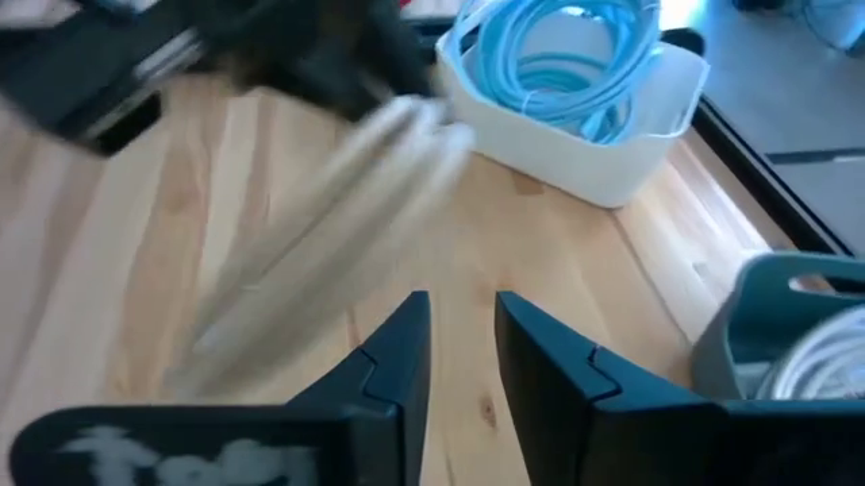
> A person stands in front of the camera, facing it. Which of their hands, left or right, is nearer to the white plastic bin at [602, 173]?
Left.
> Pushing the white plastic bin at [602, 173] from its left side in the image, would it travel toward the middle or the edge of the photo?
The edge.
